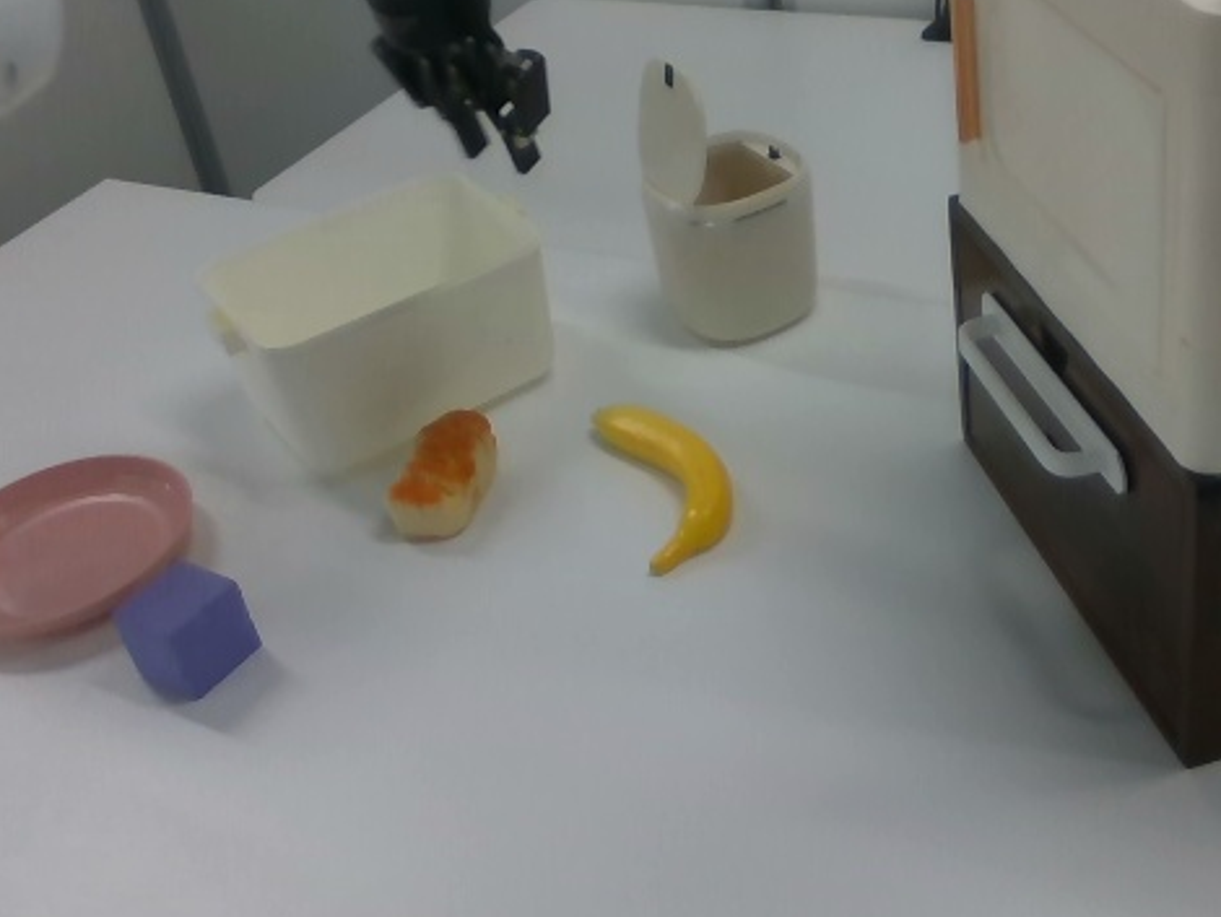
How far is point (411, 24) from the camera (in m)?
0.995
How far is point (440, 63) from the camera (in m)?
1.054
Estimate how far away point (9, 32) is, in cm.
66.3
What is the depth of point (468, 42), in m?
1.022
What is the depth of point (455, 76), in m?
1.040
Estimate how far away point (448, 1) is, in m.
0.990
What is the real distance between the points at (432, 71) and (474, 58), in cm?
4.3
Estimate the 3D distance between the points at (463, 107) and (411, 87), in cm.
3.9
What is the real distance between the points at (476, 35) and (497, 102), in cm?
5.8
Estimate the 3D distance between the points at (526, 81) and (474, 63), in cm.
3.9
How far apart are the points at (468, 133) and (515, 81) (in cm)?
11.5
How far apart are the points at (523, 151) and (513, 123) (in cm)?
2.7
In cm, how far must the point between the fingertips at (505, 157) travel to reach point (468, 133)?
3.0
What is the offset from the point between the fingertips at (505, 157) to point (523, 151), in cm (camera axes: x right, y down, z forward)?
1.7, 0.1, -3.4
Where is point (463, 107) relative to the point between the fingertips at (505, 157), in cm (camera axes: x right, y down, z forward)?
-2.7, -3.3, -1.4
